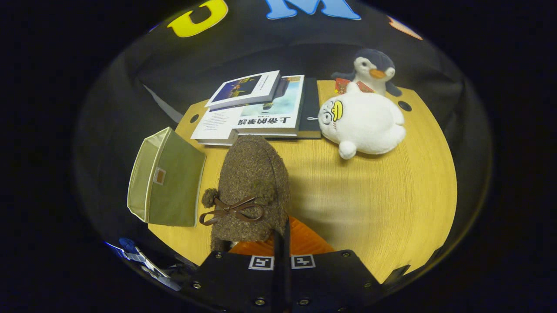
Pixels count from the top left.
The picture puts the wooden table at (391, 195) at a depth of 24.4 cm.
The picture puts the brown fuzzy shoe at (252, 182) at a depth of 12.3 cm.
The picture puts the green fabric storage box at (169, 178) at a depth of 26.4 cm.
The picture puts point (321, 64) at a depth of 40.3 cm.
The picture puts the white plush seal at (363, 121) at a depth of 22.3 cm.
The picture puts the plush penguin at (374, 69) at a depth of 17.8 cm.
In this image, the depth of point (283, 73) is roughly 47.4 cm.
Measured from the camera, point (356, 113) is 22.8 cm away.
